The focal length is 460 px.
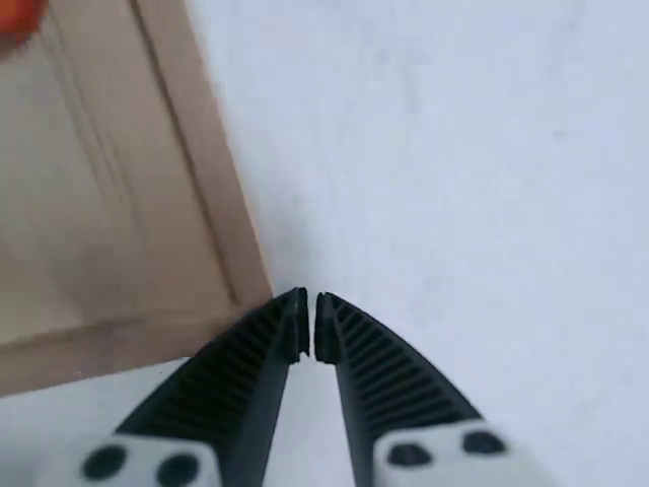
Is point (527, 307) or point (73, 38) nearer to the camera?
point (73, 38)

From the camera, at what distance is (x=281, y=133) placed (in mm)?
115

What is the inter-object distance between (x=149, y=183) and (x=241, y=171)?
0.92 inches

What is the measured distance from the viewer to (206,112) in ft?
0.368

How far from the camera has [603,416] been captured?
148 millimetres

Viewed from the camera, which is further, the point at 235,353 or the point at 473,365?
the point at 473,365

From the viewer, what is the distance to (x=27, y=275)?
0.396 ft

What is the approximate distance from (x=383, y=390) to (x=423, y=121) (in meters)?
0.065

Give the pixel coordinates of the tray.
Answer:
(207, 171)

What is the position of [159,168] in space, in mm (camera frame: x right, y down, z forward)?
(-44, -19, 115)

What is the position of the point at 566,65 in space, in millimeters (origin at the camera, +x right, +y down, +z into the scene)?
(56, -43, 111)

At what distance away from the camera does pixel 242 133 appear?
4.52 inches

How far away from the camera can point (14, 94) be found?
110 mm

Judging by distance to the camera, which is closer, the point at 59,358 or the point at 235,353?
the point at 235,353

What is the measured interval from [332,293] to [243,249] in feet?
0.092

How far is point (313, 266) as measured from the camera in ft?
0.421

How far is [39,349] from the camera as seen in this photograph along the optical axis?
13.2 centimetres
